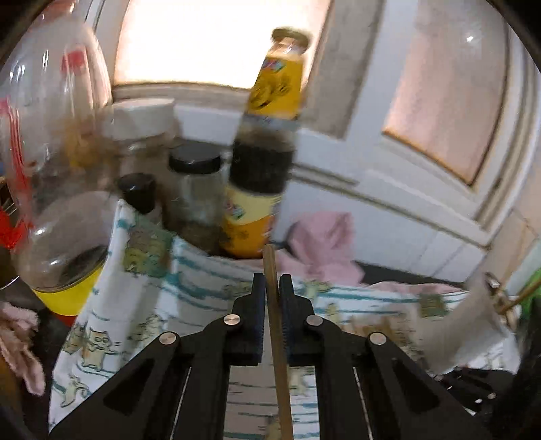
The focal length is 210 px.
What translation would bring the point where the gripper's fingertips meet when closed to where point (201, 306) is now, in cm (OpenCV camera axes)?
(-5.8, 3.4, 3.1)

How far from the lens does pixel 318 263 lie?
8.97 inches

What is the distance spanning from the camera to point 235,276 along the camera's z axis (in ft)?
0.55

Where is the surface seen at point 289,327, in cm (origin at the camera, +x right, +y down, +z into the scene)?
(0.9, 4.2, 7.8)

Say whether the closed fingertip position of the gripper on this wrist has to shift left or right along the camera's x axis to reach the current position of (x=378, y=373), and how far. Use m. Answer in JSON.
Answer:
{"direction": "right", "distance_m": 0.037}

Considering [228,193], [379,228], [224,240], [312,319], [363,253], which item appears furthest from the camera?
[363,253]

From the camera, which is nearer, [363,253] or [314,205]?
[314,205]

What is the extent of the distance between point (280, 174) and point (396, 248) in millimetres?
219

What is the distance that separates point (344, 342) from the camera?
0.209ft

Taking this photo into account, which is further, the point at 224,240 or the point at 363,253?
the point at 363,253

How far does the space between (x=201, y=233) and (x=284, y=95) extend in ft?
0.51

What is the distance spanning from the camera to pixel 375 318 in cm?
20.9

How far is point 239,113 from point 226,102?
0.095 ft

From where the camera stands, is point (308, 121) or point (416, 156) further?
point (416, 156)

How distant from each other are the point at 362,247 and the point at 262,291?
21.8 centimetres

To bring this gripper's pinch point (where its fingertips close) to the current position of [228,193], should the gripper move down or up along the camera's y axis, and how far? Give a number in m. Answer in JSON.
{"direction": "up", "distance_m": 0.066}

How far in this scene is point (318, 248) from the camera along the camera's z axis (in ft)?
0.74

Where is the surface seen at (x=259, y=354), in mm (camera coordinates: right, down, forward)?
(-3, 48, 67)

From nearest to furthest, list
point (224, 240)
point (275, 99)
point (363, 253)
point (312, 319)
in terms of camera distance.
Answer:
point (312, 319) < point (275, 99) < point (224, 240) < point (363, 253)

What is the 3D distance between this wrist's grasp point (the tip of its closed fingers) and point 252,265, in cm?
8.5

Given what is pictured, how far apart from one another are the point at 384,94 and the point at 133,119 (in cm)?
24.0

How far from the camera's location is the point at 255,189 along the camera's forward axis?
0.595 ft

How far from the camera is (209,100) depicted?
213mm

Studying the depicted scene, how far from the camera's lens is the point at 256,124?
0.518 feet

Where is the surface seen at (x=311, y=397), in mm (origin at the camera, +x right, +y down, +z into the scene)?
(38, 151, 134)

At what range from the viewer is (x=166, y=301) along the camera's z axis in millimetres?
138

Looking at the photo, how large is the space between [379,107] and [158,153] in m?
0.22
